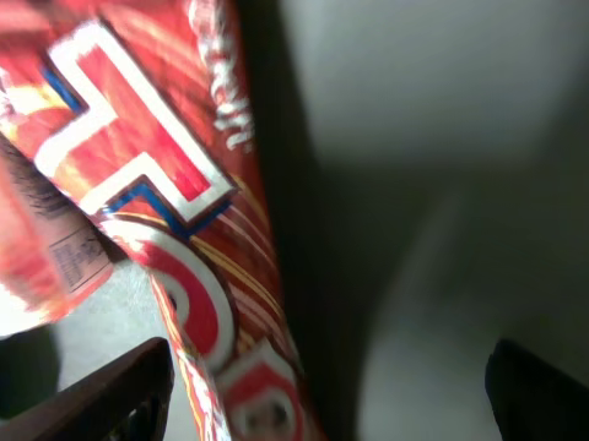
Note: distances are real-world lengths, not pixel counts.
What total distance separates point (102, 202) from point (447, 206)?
6.5 cm

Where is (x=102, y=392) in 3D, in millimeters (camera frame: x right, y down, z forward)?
(-35, 31, 75)

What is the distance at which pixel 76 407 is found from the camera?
6.9cm

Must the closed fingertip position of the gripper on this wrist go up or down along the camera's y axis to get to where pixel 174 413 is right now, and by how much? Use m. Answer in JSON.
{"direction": "down", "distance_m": 0.022}

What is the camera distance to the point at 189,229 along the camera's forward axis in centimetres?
6.9

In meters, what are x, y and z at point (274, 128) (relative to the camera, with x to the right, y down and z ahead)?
(-0.004, -0.019, 0.083)

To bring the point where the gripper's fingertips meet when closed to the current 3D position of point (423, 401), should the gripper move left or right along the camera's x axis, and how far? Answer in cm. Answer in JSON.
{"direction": "right", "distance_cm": 2.6}

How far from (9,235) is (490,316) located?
0.324 ft

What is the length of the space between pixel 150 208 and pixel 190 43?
1.08 inches

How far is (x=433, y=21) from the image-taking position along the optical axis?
2.72 inches

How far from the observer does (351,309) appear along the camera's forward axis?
94mm

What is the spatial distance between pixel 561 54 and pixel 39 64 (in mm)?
87

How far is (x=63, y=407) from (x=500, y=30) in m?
0.10

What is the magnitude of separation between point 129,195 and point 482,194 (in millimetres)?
66

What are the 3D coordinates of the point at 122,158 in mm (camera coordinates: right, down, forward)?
(-28, -10, 67)

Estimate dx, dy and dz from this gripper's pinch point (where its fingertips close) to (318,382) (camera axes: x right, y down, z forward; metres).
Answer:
(0.000, 0.009, 0.009)

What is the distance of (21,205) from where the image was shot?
7.7 cm

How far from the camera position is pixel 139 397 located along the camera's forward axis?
88mm

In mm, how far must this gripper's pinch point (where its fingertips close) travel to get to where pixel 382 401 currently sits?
22

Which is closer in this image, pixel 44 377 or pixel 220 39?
pixel 220 39

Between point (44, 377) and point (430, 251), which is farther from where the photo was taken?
point (44, 377)

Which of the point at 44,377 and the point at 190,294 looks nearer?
the point at 190,294

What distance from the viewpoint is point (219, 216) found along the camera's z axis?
69 mm

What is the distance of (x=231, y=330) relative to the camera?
73 millimetres

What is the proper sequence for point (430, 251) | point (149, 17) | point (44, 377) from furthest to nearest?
point (44, 377), point (430, 251), point (149, 17)

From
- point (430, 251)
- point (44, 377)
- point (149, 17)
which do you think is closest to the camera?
point (149, 17)

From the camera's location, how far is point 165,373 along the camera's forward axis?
0.10m
